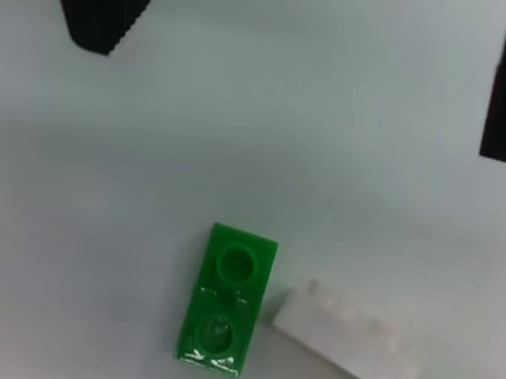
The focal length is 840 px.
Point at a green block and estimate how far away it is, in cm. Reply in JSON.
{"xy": [237, 265], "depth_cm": 18.8}
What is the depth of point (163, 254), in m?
0.197
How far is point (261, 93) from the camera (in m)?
0.203
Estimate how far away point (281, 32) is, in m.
0.205
